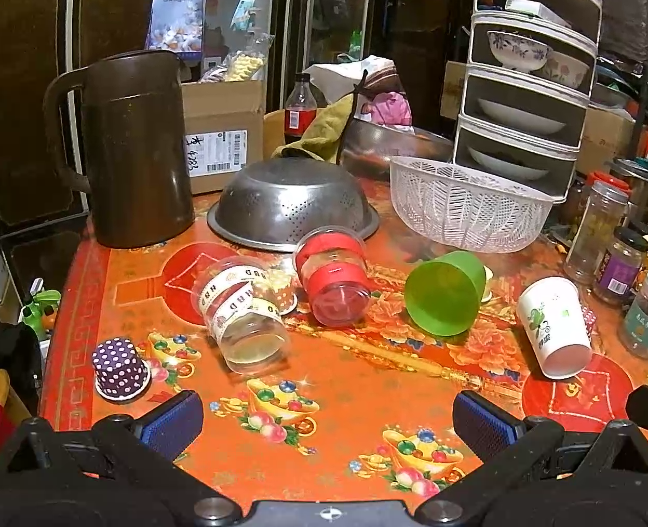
Hey, which is nearer the camera, the point at (444, 449) or the point at (499, 306)?

point at (444, 449)

Depth estimate for the point at (458, 468), please. Report lengths in metres. Just the number.

0.227

depth from camera for the point at (343, 381)
Report lengths in metres. Just the number.

0.295

What's the range from the camera to the point at (550, 216), in metres? Just the number.

0.606

